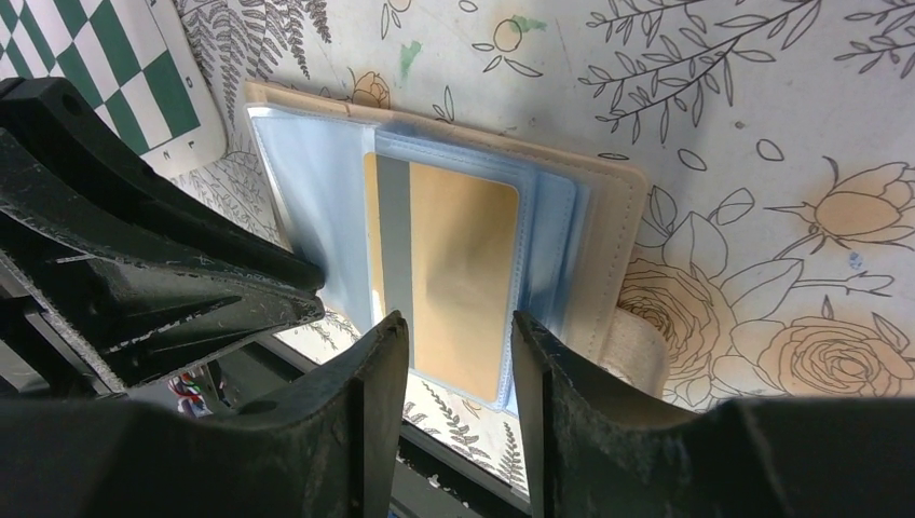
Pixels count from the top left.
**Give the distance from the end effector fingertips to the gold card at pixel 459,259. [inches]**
About 0.8 inches

